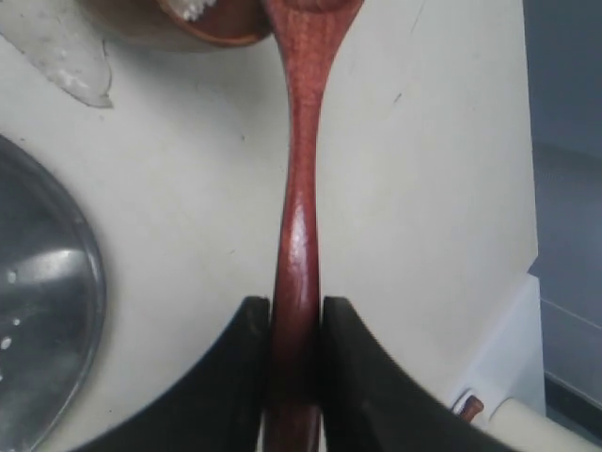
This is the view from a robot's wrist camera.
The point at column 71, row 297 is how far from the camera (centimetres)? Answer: 21.8 cm
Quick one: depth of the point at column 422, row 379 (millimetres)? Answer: 554 mm
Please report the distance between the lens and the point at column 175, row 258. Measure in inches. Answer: 10.2 in
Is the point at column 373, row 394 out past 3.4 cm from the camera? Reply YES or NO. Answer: YES
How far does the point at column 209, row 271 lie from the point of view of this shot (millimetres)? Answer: 279 mm
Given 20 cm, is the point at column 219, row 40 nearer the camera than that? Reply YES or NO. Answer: YES
